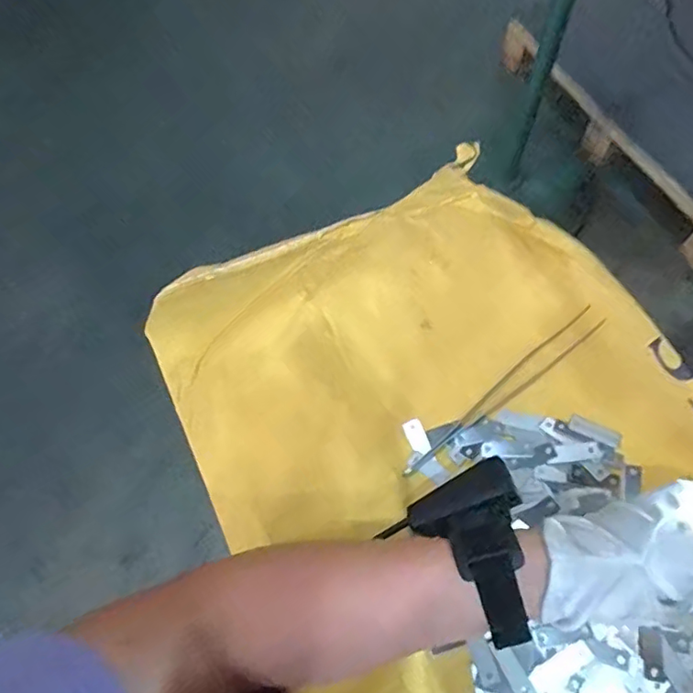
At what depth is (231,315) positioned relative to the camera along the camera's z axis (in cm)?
43.8

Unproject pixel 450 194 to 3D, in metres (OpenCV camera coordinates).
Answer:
(0.088, -0.129, 0.467)

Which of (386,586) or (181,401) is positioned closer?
(386,586)

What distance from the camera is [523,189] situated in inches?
48.85

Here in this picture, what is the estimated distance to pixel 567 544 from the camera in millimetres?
282

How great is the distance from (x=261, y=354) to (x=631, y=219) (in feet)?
3.64

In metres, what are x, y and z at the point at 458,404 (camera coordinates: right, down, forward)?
(0.082, 0.043, 0.403)

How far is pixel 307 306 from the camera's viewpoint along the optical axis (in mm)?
422

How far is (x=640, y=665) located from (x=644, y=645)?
0.01 meters

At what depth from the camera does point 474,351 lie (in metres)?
0.41

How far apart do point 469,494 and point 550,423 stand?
0.302ft

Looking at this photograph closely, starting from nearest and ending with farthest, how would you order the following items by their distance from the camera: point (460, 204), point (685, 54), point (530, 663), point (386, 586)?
point (386, 586), point (530, 663), point (460, 204), point (685, 54)

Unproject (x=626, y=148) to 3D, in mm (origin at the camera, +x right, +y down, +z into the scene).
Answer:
(608, -429, 1193)

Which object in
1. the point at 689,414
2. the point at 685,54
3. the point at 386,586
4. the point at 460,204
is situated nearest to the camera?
the point at 386,586

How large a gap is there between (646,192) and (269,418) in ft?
3.71

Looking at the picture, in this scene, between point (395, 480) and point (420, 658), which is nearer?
point (420, 658)

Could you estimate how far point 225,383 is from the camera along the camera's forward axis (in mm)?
420

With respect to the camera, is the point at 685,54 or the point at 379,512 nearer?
the point at 379,512

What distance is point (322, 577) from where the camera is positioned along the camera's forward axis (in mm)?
304

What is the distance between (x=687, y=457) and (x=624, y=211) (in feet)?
3.33

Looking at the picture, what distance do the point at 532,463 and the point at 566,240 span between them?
0.18m

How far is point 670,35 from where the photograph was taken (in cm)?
109.2

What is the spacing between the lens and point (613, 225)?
1.25 m
